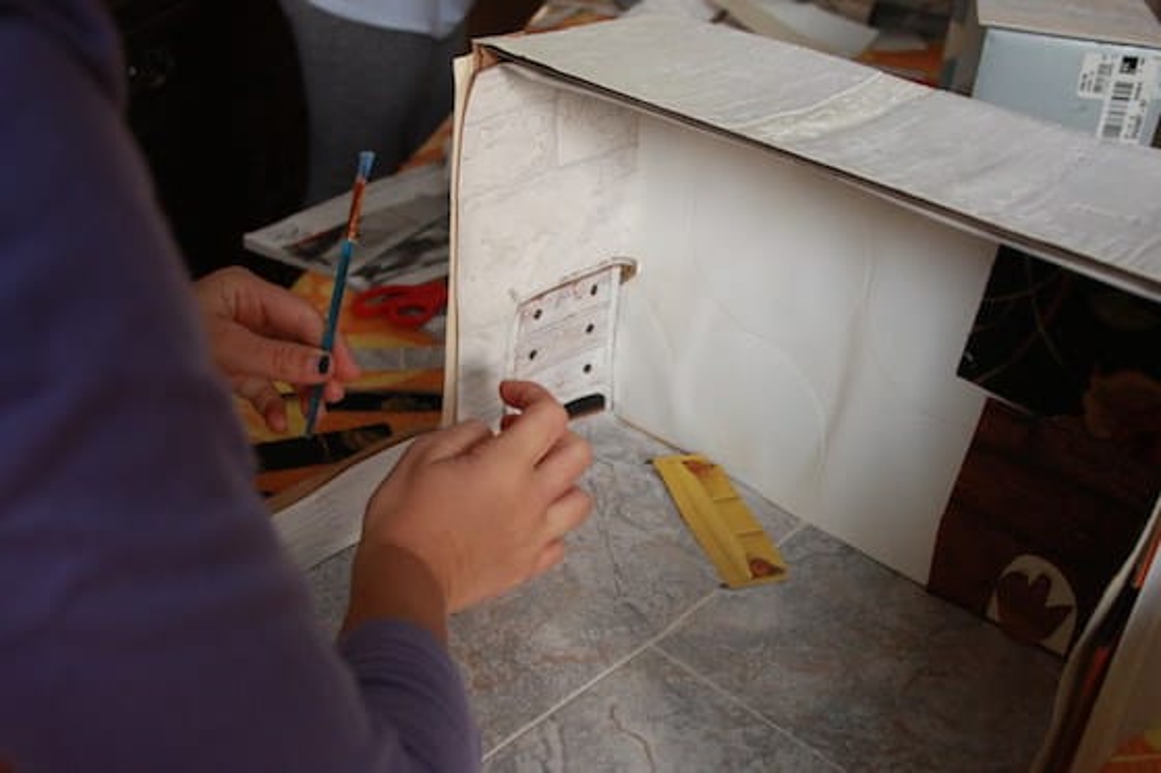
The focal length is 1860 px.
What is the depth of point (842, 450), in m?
1.130
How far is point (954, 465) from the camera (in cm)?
107.4
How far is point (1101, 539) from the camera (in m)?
1.023
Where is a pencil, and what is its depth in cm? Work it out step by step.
Position in the image: (341, 276)
Opposite edges: (307, 436), (367, 152)
Size in pixels = sqrt((367 - 307)**2 + (436 - 152)**2) = 290 px
Physical size ~ 16.5 cm
Distance = focal length * physical size / size in pixels = 1860 * 16.5 / 290 = 105.8 cm
